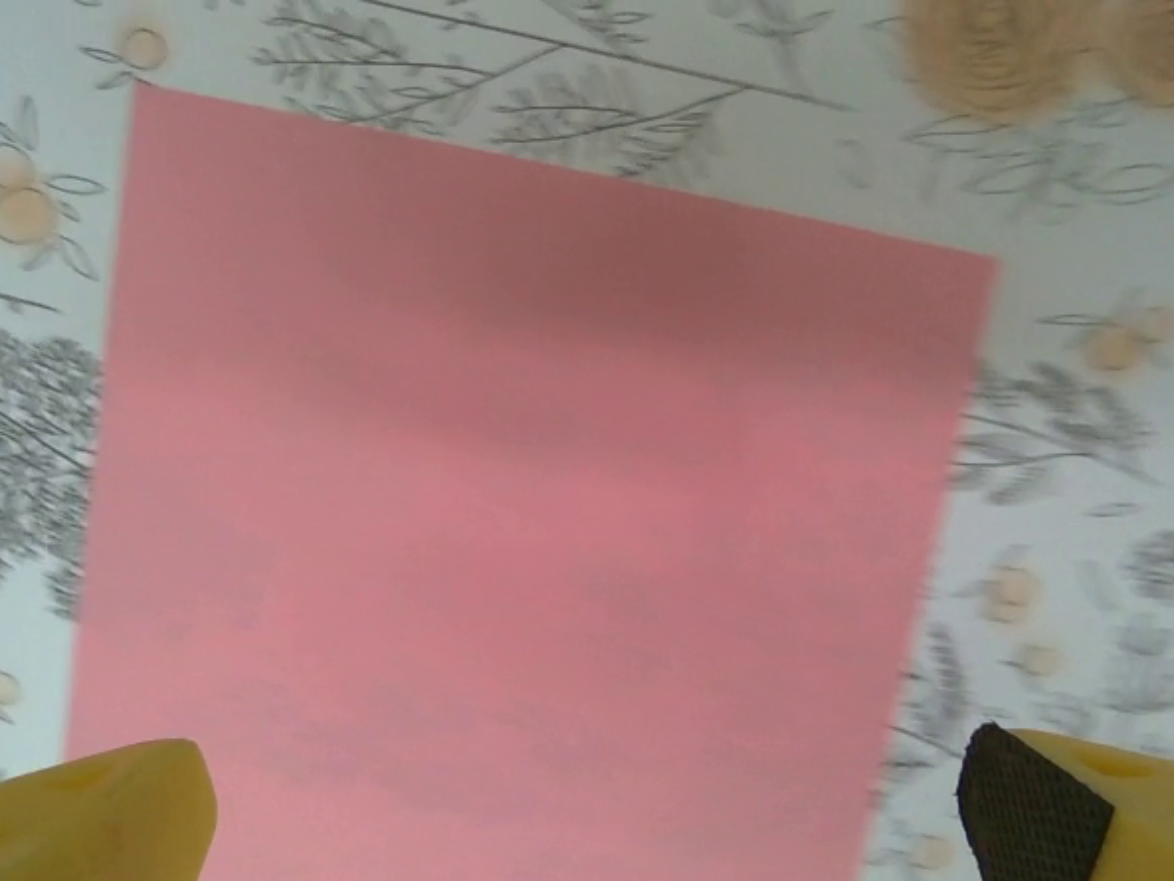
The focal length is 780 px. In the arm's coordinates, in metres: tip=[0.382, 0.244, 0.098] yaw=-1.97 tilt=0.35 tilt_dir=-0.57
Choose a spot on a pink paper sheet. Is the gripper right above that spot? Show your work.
Pink paper sheet: pixel (519, 484)
Where the gripper would land: (565, 598)
Error right in the picture ≈ -0.010 m
Error up in the picture ≈ 0.026 m
Picture right, in the arm's axes = (cos(yaw), sin(yaw)) = (cos(-1.97), sin(-1.97)) = (-0.389, -0.921)
Picture up, in the arm's axes = (-sin(yaw), cos(yaw)) = (0.921, -0.389)
Move = error right × picture right + error up × picture up = -0.010 × (-0.389, -0.921) + 0.026 × (0.921, -0.389) = (0.028, -0.001) m
Goal = tip + move = (0.382, 0.244) + (0.028, -0.001) = (0.410, 0.243) m
Length of the move = √(0.028² + (-0.001)²) = 0.028 m
Lined up (within 0.02 m)? 0.028 ≥ 0.02, so no
